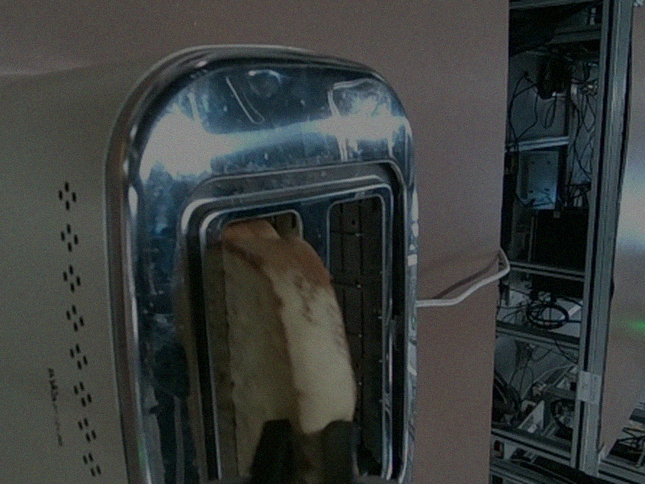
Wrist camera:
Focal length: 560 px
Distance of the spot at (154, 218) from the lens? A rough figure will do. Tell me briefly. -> Around 6 inches.
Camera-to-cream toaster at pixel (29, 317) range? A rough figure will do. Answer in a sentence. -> The depth is 8 inches.
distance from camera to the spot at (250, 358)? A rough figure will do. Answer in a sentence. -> I'd say 7 inches.
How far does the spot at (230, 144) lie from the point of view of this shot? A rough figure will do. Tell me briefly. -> Maybe 7 inches.
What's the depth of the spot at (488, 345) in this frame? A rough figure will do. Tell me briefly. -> Depth: 31 inches.
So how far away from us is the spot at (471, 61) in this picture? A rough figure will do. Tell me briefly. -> 26 inches.
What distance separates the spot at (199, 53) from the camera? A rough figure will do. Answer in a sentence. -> The spot at (199, 53) sits about 7 inches away.
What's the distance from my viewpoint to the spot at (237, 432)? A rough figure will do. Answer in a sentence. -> It's about 7 inches away.
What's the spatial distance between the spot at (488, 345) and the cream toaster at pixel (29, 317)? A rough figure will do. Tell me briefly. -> Around 27 inches.
